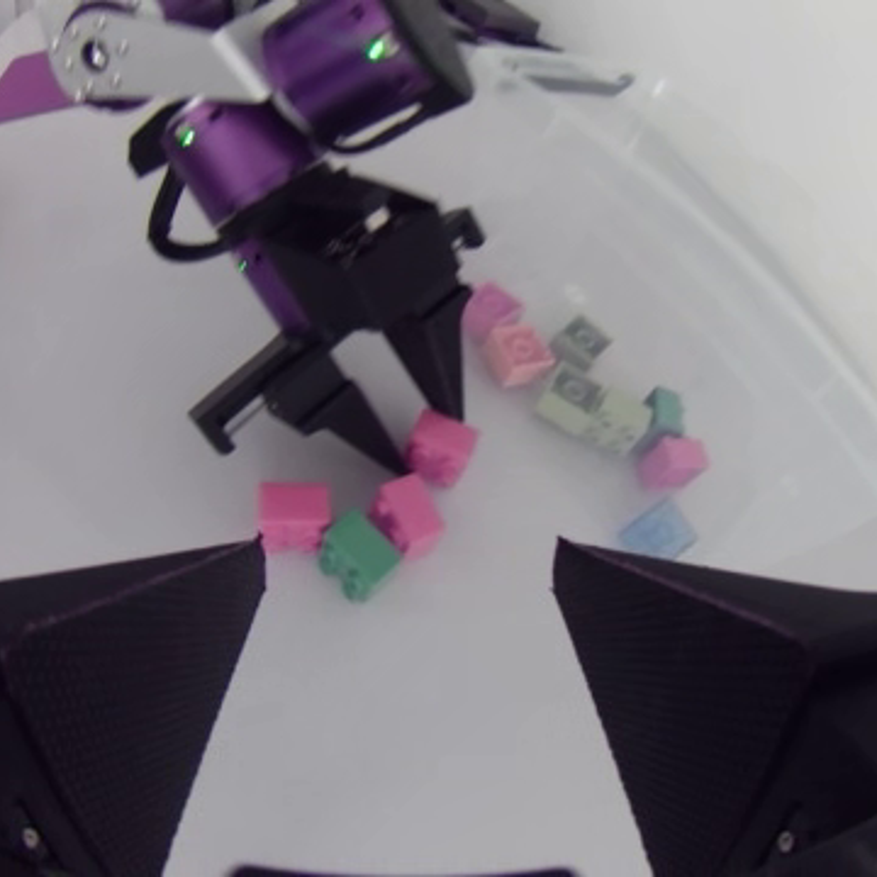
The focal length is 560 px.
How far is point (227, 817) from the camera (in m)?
0.175
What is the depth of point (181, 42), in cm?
14.6
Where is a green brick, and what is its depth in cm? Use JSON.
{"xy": [359, 559], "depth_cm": 22.8}
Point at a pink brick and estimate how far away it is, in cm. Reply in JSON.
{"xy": [403, 512], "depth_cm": 24.5}
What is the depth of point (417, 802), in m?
0.197
